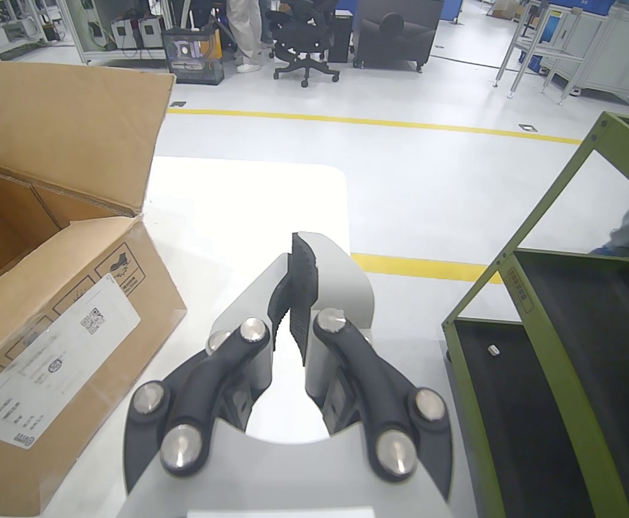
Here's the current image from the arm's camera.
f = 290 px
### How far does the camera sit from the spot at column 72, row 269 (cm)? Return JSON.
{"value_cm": 19.8}

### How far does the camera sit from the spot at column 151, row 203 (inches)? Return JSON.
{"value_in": 19.2}

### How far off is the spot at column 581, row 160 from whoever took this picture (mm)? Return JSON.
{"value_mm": 493}

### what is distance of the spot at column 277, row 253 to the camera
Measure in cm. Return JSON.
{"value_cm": 42.6}

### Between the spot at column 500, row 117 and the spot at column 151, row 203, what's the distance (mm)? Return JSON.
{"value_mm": 2757}

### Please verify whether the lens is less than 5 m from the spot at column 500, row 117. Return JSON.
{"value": true}

